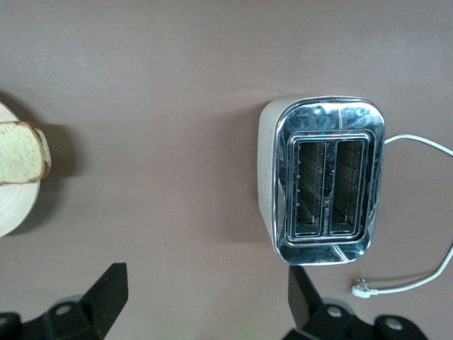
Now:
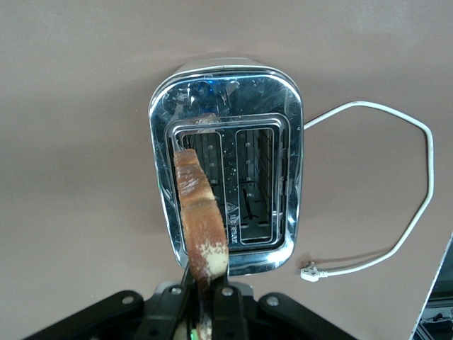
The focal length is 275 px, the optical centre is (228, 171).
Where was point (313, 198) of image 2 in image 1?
hidden
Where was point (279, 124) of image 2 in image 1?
[367, 138]
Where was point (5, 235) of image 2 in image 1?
[98, 237]
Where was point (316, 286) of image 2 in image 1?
[368, 304]
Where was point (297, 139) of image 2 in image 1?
[380, 150]
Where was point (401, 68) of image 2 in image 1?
[438, 110]
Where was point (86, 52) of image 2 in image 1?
[199, 89]
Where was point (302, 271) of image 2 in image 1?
[354, 288]
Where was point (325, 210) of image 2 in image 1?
[375, 229]
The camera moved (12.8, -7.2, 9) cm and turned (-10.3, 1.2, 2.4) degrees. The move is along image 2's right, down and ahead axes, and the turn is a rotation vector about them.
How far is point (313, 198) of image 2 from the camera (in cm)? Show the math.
Match in image 1: hidden, so can't triangulate
Depth ≈ 51.3 cm
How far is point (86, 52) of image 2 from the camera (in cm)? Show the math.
Match in image 1: (199, 89)
Lens distortion: small
With the camera's turn undone = (199, 89) rotated by (10.3, -1.2, -2.4) degrees = (186, 33)
Disparity in x = 186 − 86 = 100 px
Pixels from centre = 186 − 228 = -42 px
Depth = (focal length × move right − pixels from centre × move ahead) / disparity = (275 × 12.8 − (-42) × 9) / 100 = (3520 − (-378)) / 100 = 3898 / 100 = 39.0 cm
